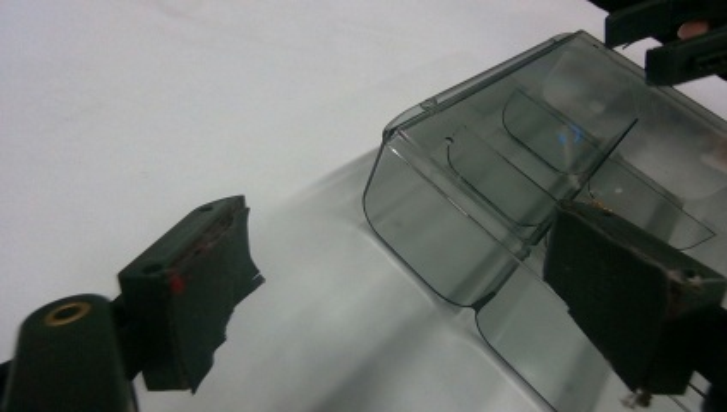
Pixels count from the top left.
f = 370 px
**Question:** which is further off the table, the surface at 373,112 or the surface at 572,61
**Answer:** the surface at 572,61

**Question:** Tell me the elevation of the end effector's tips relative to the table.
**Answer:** 1.5 inches

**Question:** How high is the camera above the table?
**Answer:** 5.0 inches

